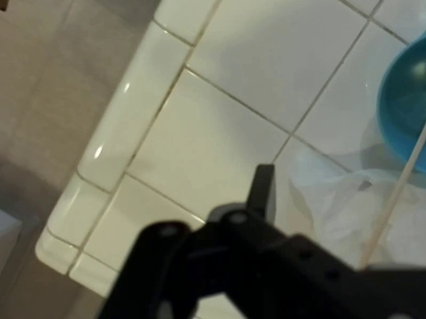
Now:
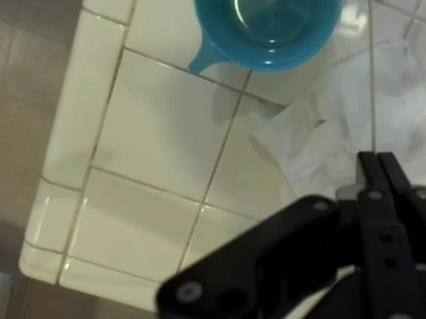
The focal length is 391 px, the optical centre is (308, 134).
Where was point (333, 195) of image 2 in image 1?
[356, 263]
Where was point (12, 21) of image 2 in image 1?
out of view
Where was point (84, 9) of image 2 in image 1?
[154, 21]
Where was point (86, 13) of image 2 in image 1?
[155, 25]
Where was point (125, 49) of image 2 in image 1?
[185, 68]
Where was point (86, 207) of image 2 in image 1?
[112, 209]
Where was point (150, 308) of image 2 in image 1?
on the gripper
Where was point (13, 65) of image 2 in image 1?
[68, 24]
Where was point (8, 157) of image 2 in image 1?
[44, 110]
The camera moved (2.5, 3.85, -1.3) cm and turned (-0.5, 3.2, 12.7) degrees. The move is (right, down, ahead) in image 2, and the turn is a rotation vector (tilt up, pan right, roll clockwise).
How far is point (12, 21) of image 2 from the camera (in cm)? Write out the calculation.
Same point in image 1: out of view, so can't triangulate
Depth by eye ≈ 118.2 cm
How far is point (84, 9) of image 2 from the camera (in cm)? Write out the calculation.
Same point in image 1: (154, 21)
Lens distortion: small
Without the rotation = (154, 21) rotated by (0.5, -3.2, -12.7) degrees = (106, 55)
Parallax in y = 55 - 9 = 46 px
Pixels from centre = 55 - 134 = -79 px
Depth = (focal length · move down - pixels from centre · move ahead) / parallax = (391 · 3.85 - (-79) · (-1.3)) / 46 = (1505.35 - 102.7) / 46 = 1402.65 / 46 = 30.5 cm
